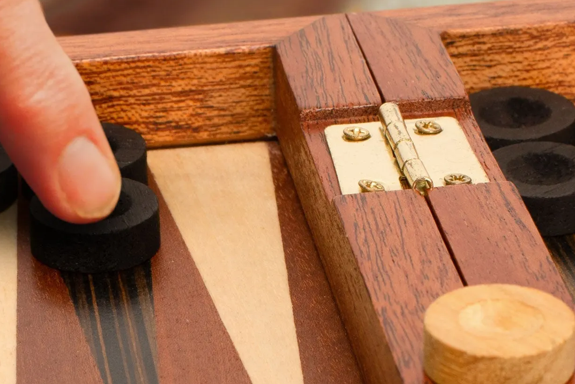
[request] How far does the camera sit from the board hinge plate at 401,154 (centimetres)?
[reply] Roughly 39.8 centimetres.
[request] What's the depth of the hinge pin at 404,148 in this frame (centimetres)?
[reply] That's 39.9 centimetres.
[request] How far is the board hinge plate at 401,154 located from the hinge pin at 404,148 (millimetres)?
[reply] Around 2 millimetres.
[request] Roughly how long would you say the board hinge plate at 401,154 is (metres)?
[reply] It measures roughly 0.035 metres.
